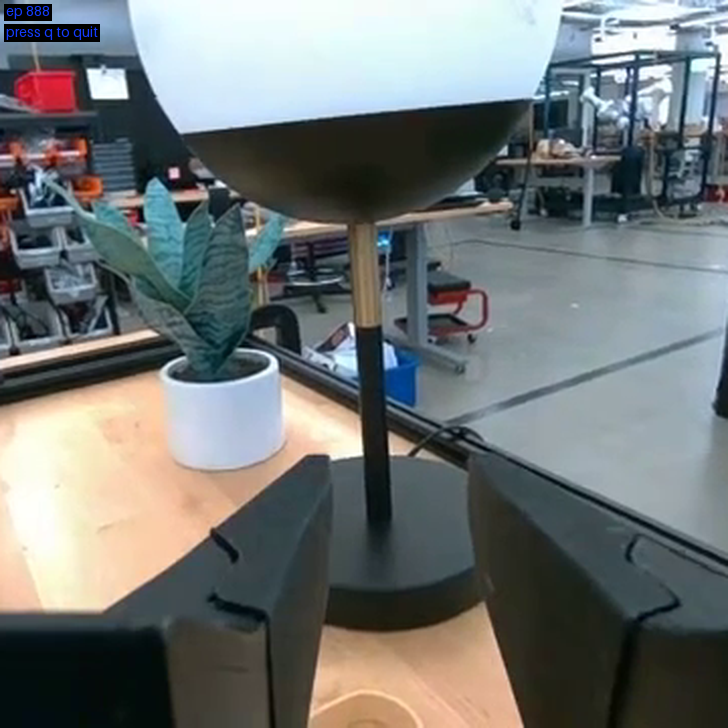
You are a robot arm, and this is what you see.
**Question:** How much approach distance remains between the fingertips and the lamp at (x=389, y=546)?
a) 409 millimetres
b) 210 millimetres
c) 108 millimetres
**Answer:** b) 210 millimetres

